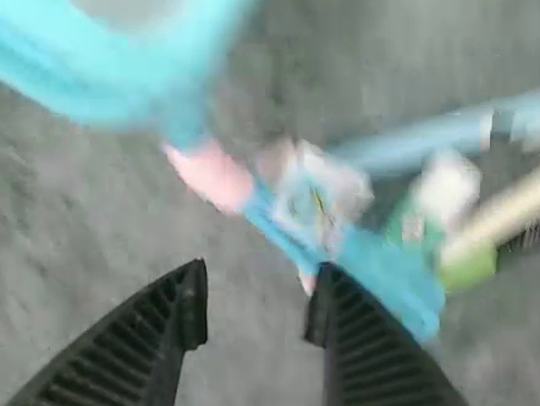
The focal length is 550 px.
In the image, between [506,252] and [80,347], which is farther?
[506,252]

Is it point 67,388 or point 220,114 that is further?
point 220,114

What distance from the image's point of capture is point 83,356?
9.8 cm

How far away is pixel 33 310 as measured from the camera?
22.4 centimetres

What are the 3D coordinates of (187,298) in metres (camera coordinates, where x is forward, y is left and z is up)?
(0.119, 0.018, -0.021)

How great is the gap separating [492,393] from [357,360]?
178 millimetres

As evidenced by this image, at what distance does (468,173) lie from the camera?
227mm

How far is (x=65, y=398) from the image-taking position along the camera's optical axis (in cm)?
8.8

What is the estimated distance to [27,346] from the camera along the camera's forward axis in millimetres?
226

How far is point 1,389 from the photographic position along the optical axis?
227mm

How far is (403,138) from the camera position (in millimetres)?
228

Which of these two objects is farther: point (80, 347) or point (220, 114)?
point (220, 114)

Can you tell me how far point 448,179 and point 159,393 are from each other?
16.0cm

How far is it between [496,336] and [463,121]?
0.312 feet

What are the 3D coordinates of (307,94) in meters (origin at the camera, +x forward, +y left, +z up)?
(0.227, -0.015, 0.045)

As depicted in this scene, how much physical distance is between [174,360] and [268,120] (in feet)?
0.443

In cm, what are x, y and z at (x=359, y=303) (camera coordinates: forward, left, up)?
(11.7, -1.9, -2.1)

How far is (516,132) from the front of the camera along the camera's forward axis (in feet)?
0.752

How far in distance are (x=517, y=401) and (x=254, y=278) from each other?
0.130 m

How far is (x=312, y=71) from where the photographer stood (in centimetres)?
22.6

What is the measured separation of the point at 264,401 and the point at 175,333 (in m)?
0.139
